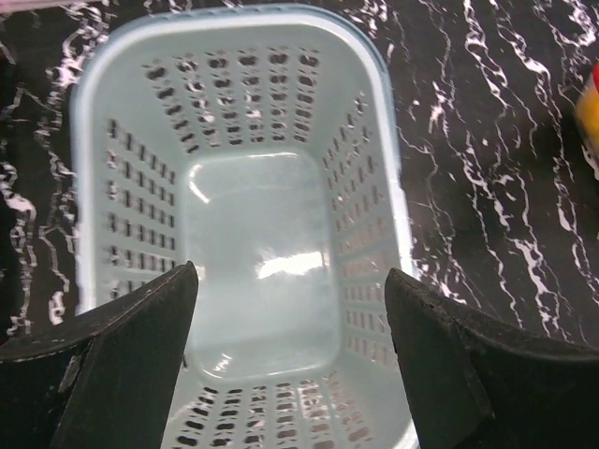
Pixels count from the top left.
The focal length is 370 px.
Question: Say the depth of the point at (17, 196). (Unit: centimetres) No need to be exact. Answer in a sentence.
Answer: In this image, the depth of the point at (17, 196) is roughly 38 centimeters.

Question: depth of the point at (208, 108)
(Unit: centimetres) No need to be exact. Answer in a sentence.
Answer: The depth of the point at (208, 108) is 31 centimeters.

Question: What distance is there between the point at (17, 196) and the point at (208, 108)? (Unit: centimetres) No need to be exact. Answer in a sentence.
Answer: Going straight from the point at (17, 196) to the point at (208, 108) covers 24 centimeters.

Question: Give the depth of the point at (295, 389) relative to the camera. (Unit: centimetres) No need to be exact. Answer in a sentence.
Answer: The point at (295, 389) has a depth from the camera of 34 centimeters.

